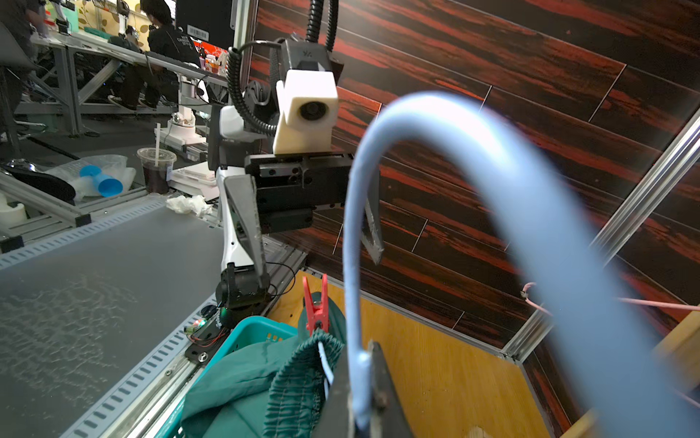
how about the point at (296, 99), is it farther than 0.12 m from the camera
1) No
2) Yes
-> 2)
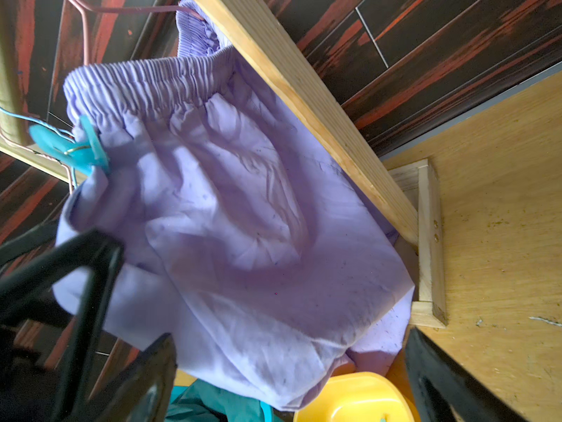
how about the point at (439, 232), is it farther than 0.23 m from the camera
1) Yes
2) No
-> 1)
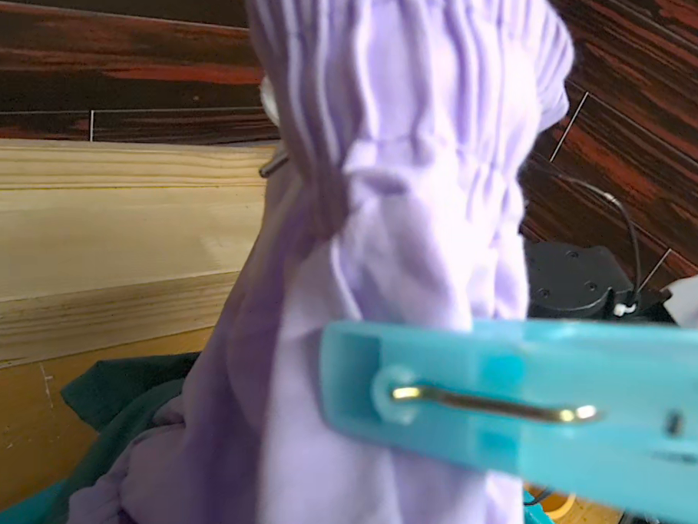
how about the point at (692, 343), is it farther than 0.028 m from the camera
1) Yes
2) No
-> 1)
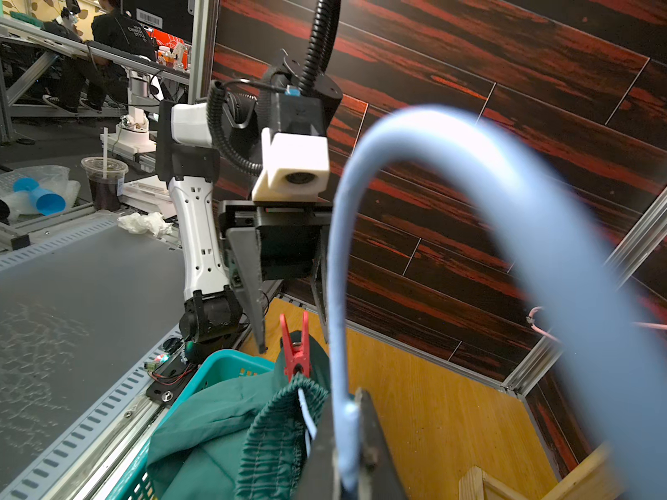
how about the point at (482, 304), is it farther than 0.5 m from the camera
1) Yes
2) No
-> 1)
